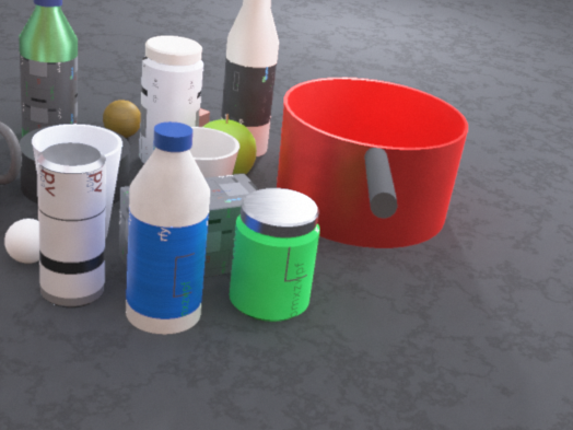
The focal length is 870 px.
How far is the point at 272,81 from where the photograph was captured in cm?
104.1

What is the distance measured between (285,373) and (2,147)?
49.1cm

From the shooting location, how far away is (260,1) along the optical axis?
993 millimetres

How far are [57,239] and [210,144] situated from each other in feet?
0.845

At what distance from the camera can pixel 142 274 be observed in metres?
0.714

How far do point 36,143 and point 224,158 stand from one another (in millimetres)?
177

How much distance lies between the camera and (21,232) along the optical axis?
0.788m

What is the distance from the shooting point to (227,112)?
1.050 m

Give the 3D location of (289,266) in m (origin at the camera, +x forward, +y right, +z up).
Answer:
(0.738, 0.002, -0.043)

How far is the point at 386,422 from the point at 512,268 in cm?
30.0

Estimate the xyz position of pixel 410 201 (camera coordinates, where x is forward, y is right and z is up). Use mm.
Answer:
(886, 127, 13)

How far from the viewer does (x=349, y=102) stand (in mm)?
1032

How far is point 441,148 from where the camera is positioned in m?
0.869

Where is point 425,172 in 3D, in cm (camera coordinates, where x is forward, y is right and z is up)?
(87.5, 14.1, 4.3)

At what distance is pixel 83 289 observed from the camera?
0.748m

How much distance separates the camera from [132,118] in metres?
1.052
